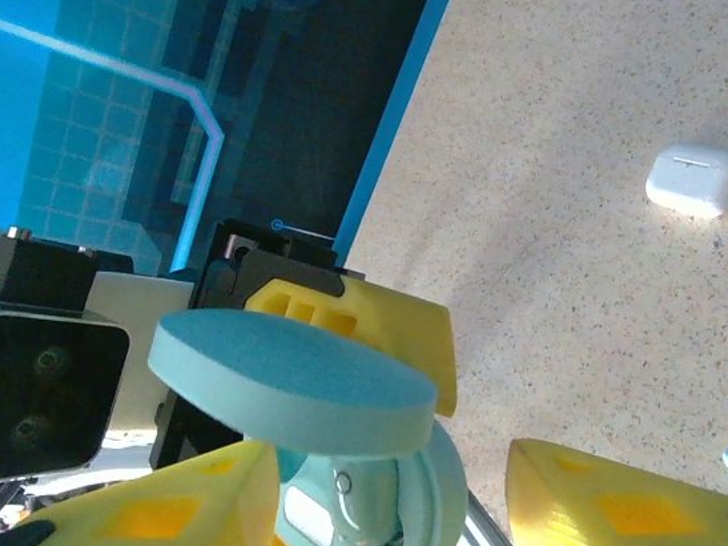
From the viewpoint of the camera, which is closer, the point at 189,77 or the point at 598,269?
the point at 598,269

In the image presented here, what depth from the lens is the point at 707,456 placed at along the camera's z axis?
12.21 inches

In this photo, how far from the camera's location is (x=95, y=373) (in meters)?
0.14

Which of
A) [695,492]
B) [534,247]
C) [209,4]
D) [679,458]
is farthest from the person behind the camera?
[209,4]

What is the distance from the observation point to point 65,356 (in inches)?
5.34

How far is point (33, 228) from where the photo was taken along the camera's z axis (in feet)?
2.16

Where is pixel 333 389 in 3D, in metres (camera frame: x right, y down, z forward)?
(-0.005, 0.018, 0.080)

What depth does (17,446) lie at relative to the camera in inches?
5.13

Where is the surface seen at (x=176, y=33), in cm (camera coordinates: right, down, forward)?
(-22.6, -28.8, 63.1)

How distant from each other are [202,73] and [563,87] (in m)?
0.44

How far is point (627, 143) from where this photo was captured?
400mm

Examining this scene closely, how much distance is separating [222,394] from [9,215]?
699 mm

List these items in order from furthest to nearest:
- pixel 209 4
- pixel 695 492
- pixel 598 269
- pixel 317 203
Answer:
pixel 317 203 > pixel 209 4 > pixel 598 269 > pixel 695 492

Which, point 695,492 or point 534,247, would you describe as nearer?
point 695,492

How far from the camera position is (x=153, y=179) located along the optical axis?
690 mm

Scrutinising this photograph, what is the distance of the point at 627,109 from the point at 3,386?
43.7 cm

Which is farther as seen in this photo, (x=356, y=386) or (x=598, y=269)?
(x=598, y=269)

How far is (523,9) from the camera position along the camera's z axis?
53.4 cm

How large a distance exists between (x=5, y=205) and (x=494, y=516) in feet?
2.11

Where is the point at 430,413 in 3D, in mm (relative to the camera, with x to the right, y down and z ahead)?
(11, 23, 85)

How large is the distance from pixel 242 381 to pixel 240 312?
33mm

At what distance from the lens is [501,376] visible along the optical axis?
1.530ft

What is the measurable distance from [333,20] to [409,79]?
0.415 feet
